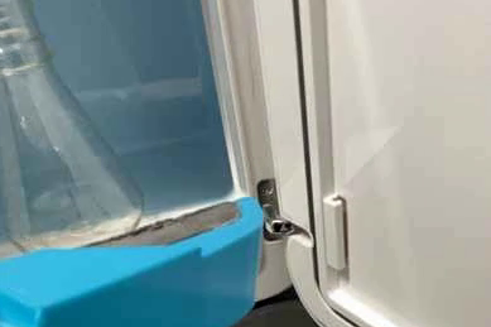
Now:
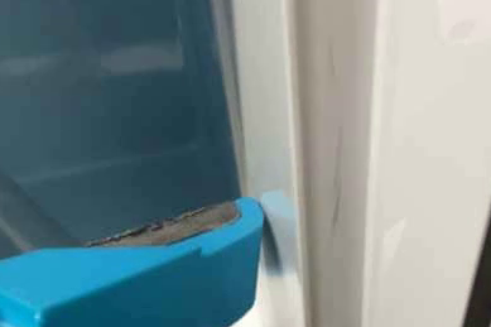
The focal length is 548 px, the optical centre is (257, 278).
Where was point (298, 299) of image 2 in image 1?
[242, 154]
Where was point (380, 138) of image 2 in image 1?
[260, 34]
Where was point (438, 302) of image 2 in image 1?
[293, 114]
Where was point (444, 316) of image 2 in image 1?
[296, 120]
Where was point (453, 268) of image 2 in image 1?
[293, 88]
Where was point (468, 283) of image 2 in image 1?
[298, 93]
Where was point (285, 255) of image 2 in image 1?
[236, 132]
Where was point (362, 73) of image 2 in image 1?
[251, 5]
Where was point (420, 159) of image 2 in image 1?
[274, 37]
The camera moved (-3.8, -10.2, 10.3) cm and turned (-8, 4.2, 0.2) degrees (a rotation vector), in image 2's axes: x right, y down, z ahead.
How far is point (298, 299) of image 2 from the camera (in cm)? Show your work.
Match in image 1: (242, 154)
Lens distortion: small
Without the rotation = (242, 154) rotated by (8, -4.2, -0.2) degrees = (199, 70)
Parallax in y = 70 - 299 = -229 px
Pixels from centre = 70 - 278 = -208 px
Depth = (focal length * move down - pixels from centre * move ahead) / parallax = (548 * (-10.2) - (-208) * 10.3) / (-229) = (-5589.6 - (-2142.4)) / (-229) = -3447.2 / (-229) = 15.1 cm
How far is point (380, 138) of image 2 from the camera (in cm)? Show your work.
Match in image 1: (260, 34)
Lens distortion: small
Without the rotation = (260, 34) rotated by (8, -4.2, -0.2) degrees = (217, -65)
Parallax in y = -65 - 138 = -203 px
Pixels from centre = -65 - 278 = -343 px
Depth = (focal length * move down - pixels from centre * move ahead) / parallax = (548 * (-10.2) - (-343) * 10.3) / (-203) = (-5589.6 - (-3532.9)) / (-203) = -2056.7 / (-203) = 10.1 cm
